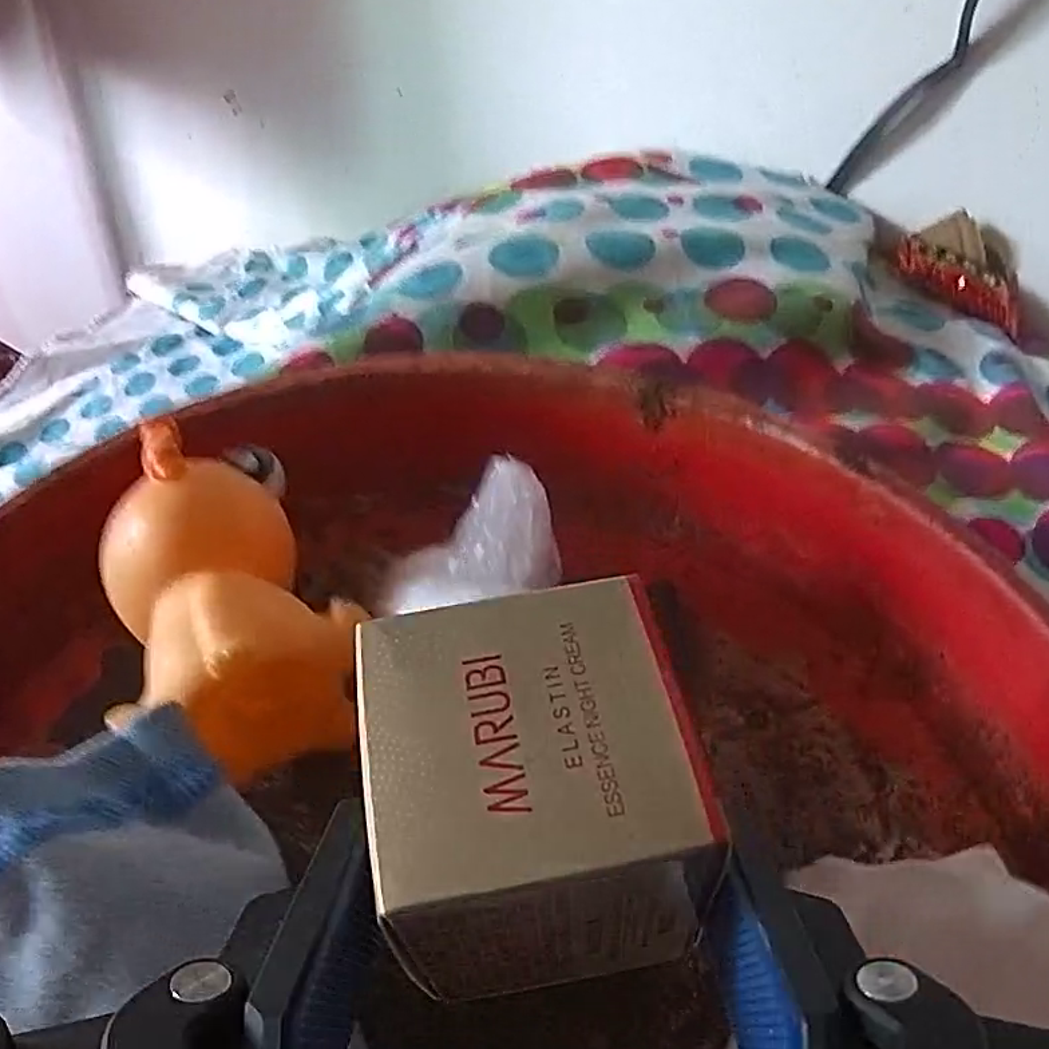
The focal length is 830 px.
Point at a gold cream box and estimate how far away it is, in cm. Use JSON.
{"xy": [531, 766], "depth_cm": 10.4}
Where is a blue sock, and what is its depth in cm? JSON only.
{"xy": [76, 873], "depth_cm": 10.9}
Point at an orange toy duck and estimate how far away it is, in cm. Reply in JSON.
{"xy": [217, 605], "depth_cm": 15.3}
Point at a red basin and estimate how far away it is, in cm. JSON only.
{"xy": [986, 565], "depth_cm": 17.5}
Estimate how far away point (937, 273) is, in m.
0.312
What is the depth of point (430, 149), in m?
0.460
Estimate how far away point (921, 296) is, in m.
0.321
